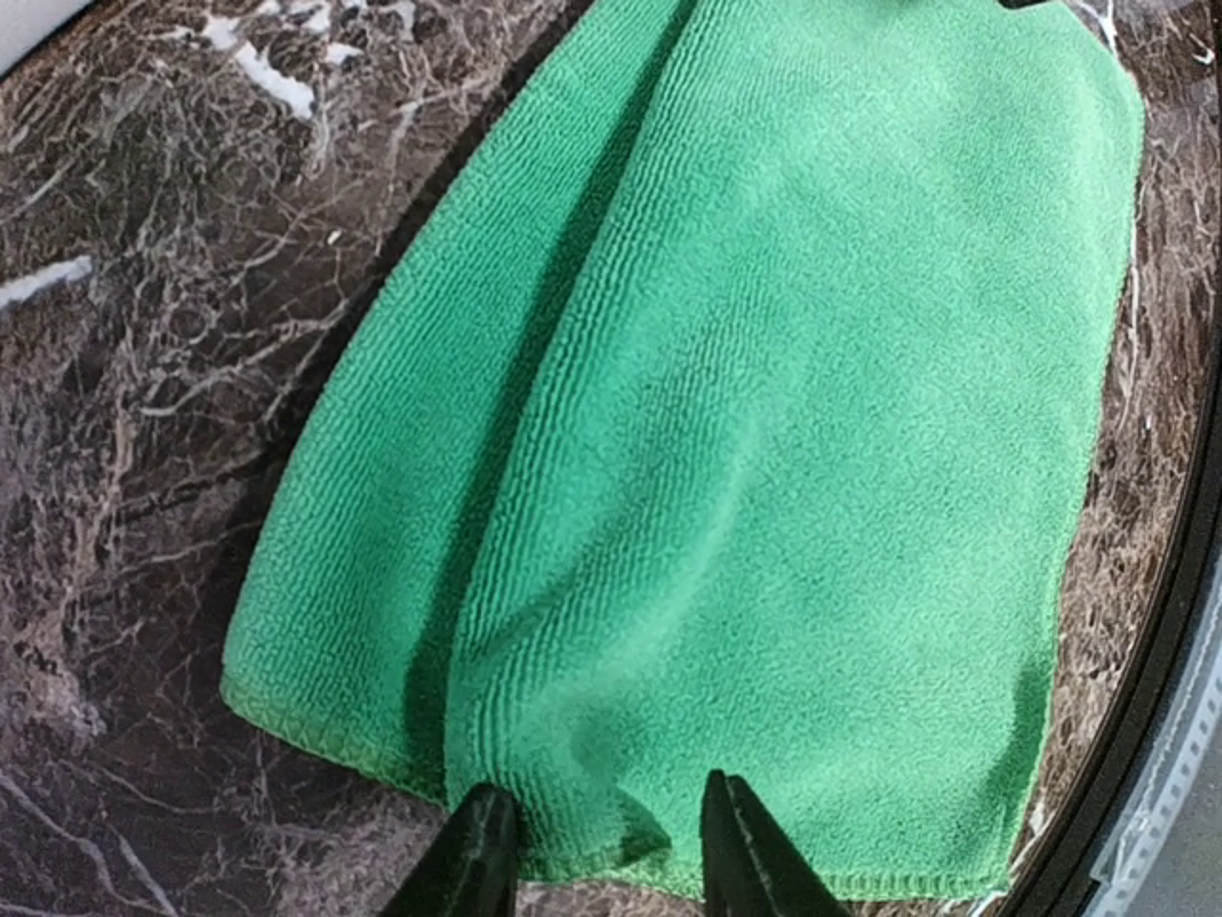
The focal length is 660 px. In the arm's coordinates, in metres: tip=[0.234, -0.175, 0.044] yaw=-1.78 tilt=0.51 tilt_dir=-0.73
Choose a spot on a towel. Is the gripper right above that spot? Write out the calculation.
Towel: pixel (690, 467)
Spot straight below the gripper: (602, 794)
Gap right in the image ≈ 0.018 m
Gap up in the image ≈ 0.053 m
Image right, in the arm's axes = (cos(yaw), sin(yaw)) = (cos(-1.78), sin(-1.78)) = (-0.208, -0.978)
Image up, in the arm's axes = (-sin(yaw), cos(yaw)) = (0.978, -0.208)
Move = gap right · image right + gap up · image up = 0.018 · (-0.208, -0.978) + 0.053 · (0.978, -0.208) = (0.048, -0.029) m
New position = tip + move = (0.234, -0.175) + (0.048, -0.029) = (0.282, -0.204) m
Length of the move = √(0.048² + (-0.029)²) = 0.056 m
Lined up (within 0.02 m)? 0.056 ≥ 0.02, so no
